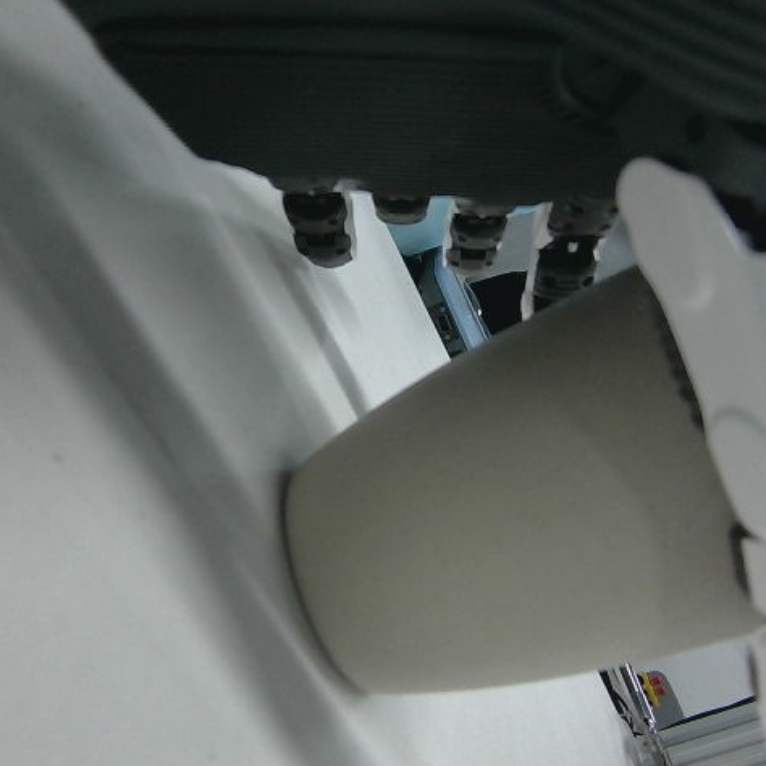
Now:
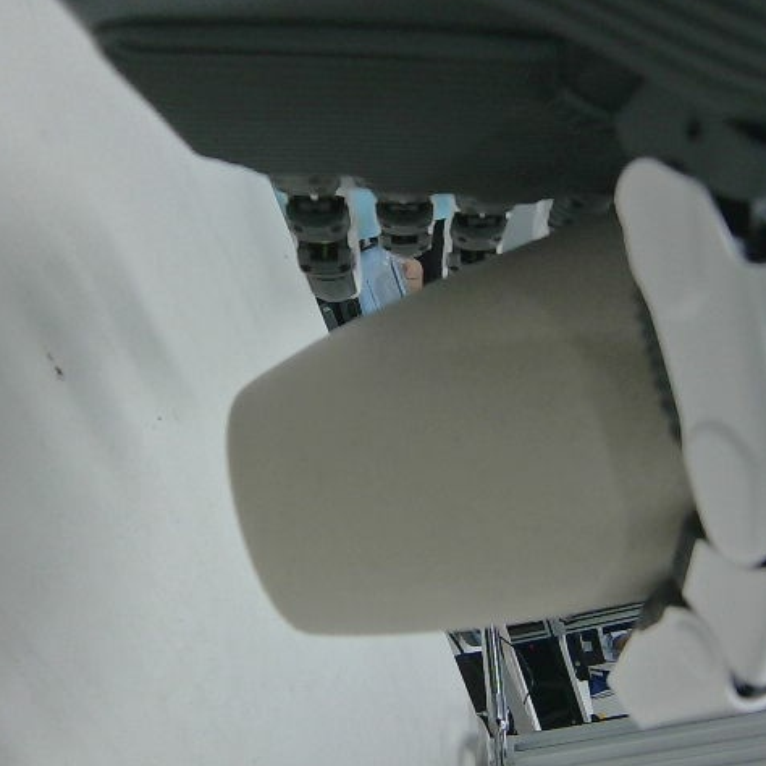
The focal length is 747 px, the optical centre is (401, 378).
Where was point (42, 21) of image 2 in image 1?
hidden
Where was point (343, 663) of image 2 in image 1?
[564, 707]
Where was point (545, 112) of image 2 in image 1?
on the gripper
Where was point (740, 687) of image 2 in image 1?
on the gripper
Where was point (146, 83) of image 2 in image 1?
on the gripper
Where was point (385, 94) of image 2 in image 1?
on the gripper
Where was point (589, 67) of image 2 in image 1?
on the gripper
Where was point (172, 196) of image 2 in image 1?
hidden
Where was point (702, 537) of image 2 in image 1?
on the gripper
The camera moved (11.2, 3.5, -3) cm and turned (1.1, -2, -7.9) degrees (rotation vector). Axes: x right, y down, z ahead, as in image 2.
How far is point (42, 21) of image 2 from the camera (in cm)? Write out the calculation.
In image 1: hidden, so can't triangulate
Depth by eye ~ 30.5 cm
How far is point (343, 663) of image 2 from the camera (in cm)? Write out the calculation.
In image 1: (564, 707)
Lens distortion: small
Without the rotation = (564, 707) rotated by (-1.1, 2, 7.9) degrees = (544, 748)
Parallax in x = 544 - 343 = 201 px
Pixels from centre = 544 - 401 = 143 px
Depth = (focal length * move right - pixels from centre * move ahead) / parallax = (747 * 11.2 - 143 * (-3)) / 201 = (8366.4 - (-429)) / 201 = 8795.4 / 201 = 43.8 cm
